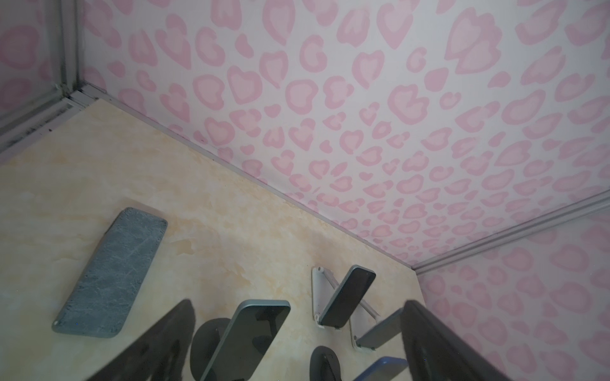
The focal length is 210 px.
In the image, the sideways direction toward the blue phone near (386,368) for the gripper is right.
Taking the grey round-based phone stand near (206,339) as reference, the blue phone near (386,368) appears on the right side in the photo.
